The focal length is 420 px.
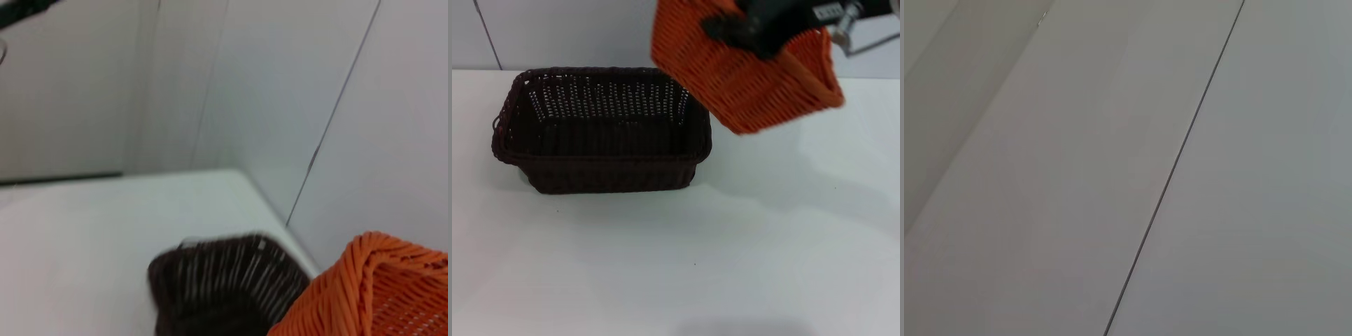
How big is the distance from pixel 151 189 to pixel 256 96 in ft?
0.920

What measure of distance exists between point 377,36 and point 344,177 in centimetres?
21.4

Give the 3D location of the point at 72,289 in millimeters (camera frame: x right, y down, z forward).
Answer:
(-209, 162, 575)

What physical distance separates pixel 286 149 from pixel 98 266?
0.387 m

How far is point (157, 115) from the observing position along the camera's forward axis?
4.207 feet

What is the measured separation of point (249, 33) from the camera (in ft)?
2.808

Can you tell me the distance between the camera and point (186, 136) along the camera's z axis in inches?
45.09

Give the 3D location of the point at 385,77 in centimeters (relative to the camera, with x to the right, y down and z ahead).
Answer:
(21.6, -12.7, 59.0)

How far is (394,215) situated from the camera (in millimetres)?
599

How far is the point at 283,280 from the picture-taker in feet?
2.166

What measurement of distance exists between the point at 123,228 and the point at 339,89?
416mm

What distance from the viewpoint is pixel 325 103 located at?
0.693 meters

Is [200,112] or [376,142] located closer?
[376,142]

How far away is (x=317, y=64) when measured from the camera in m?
0.698

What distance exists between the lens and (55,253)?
624 millimetres

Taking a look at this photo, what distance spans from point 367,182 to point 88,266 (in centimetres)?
42.6

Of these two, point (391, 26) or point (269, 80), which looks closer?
point (391, 26)

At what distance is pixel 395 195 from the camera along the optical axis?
59.6 centimetres

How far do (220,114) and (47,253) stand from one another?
502 mm

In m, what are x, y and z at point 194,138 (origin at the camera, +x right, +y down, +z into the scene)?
(-0.090, -0.079, 1.108)

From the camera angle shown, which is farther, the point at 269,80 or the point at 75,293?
the point at 269,80
